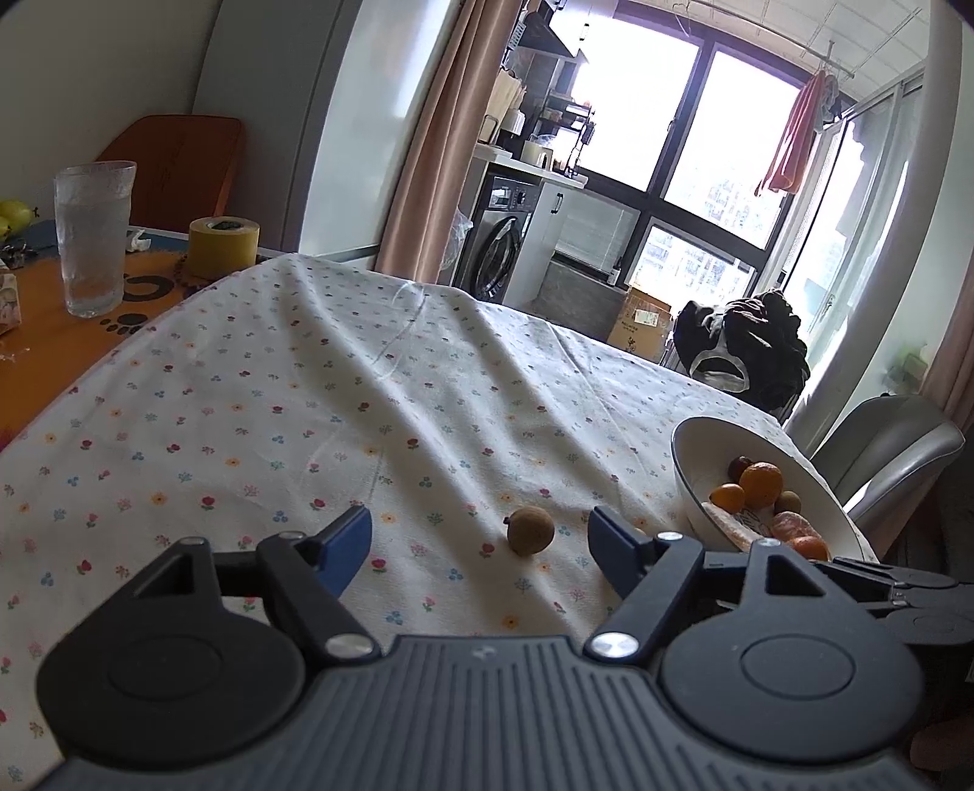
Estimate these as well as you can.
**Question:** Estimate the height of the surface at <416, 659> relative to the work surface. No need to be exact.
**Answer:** 0.11 m

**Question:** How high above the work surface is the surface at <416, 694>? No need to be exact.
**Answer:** 0.12 m

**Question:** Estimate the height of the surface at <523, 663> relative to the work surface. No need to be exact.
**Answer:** 0.12 m

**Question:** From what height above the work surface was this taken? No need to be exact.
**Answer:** 0.17 m

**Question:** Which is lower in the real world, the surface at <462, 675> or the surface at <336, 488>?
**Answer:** the surface at <336, 488>

